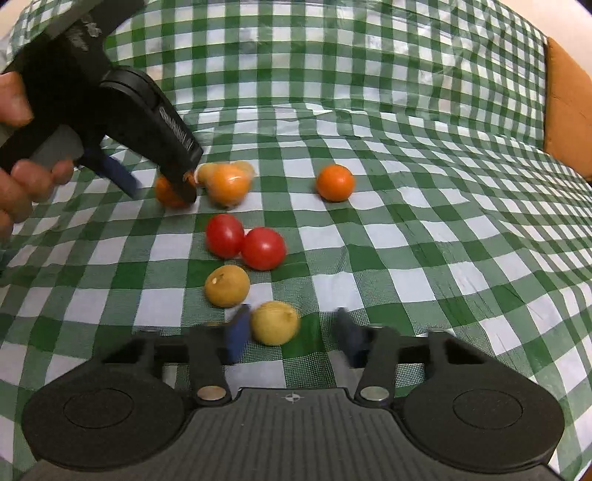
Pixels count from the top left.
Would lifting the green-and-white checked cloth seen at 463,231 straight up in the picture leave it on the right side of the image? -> yes
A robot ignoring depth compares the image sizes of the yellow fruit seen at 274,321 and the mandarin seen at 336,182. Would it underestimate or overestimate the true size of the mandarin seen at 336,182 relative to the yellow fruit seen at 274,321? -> underestimate
